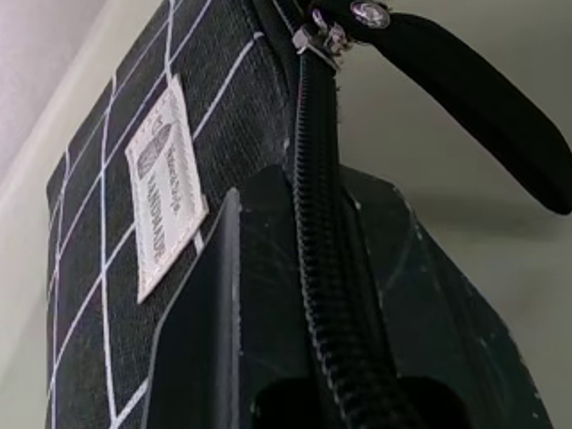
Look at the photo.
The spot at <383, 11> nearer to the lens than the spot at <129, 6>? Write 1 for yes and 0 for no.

1

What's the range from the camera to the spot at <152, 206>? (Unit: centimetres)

15.7

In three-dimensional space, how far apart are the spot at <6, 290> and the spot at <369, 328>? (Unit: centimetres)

19.8

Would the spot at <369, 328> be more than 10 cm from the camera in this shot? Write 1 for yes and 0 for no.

0

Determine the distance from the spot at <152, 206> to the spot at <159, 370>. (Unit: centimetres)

9.4

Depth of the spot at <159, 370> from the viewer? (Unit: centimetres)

6.6

